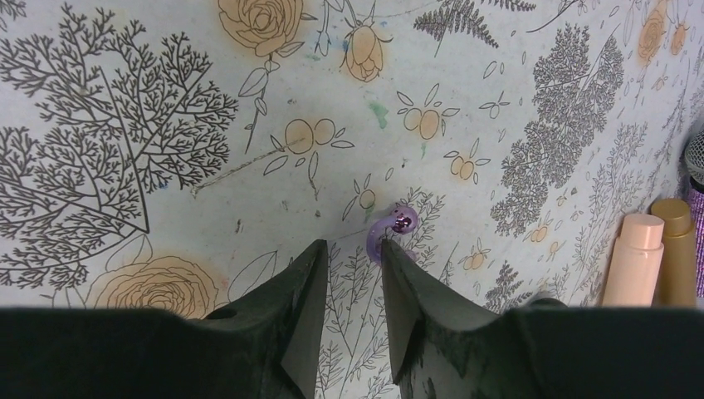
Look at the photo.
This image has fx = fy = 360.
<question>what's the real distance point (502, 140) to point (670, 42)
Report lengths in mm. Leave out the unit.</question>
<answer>164</answer>
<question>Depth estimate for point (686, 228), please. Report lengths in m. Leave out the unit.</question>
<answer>0.300</answer>
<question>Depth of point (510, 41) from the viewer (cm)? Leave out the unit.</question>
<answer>16.7</answer>
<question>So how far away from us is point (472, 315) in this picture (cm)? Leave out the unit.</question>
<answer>7.3</answer>
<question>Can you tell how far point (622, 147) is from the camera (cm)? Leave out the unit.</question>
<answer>25.4</answer>
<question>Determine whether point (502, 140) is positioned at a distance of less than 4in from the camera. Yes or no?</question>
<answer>No.</answer>
